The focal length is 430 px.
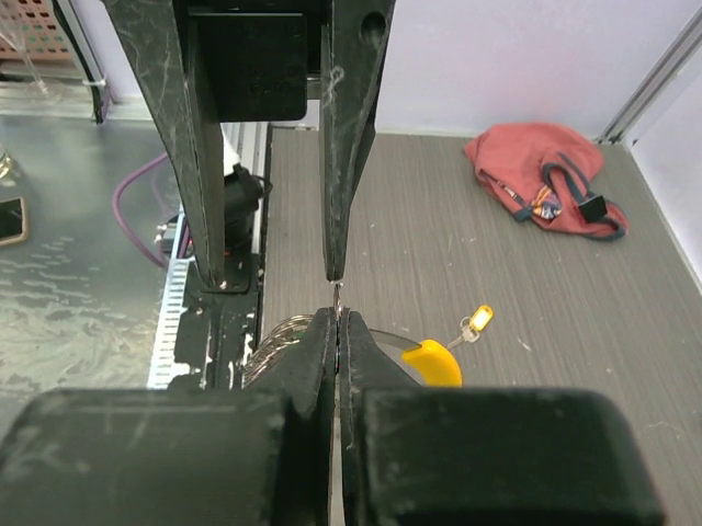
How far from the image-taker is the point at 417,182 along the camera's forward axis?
0.755 metres

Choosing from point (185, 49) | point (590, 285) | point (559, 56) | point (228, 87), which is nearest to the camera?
point (185, 49)

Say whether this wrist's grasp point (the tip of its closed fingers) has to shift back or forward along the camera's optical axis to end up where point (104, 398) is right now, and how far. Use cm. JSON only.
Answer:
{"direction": "back", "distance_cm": 11.5}

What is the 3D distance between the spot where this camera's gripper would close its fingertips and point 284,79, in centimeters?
9.4

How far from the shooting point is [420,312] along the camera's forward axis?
2.046 feet

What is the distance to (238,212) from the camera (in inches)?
21.66

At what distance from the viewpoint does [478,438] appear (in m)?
0.032

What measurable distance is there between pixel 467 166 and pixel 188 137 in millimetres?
729

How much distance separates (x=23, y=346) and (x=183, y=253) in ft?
0.753

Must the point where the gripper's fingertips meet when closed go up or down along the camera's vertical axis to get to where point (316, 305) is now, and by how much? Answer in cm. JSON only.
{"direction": "down", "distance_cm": 3.5}

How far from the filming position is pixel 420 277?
0.654 meters

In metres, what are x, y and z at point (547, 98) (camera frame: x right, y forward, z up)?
(0.393, 0.828, 0.329)

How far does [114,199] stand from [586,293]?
74.5cm

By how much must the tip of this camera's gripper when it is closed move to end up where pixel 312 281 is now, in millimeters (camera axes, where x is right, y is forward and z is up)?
(-46, 484, -2)

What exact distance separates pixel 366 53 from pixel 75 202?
2.244 ft

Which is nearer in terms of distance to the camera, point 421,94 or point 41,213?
point 41,213

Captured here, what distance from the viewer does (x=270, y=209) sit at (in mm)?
694

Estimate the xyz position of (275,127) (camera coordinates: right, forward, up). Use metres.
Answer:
(-0.128, 0.795, 0.259)

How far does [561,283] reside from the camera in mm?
673

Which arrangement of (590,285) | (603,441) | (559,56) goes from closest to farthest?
(603,441), (590,285), (559,56)

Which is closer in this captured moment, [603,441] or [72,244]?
[603,441]

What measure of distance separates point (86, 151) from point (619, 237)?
0.907 meters

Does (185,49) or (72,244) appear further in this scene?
(72,244)

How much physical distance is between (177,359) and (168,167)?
0.340m

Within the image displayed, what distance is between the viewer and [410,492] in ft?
0.098

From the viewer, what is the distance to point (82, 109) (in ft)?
2.507

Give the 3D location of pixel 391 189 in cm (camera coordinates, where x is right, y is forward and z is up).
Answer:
(7.9, 74.1, 13.6)
